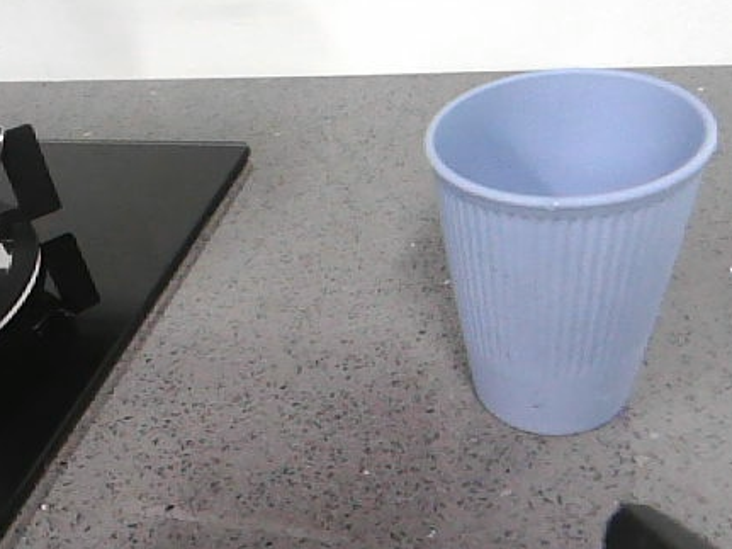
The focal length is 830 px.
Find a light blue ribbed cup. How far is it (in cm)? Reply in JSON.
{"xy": [569, 242], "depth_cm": 23.2}
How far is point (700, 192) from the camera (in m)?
0.403
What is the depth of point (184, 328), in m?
0.386
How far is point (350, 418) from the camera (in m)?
0.325
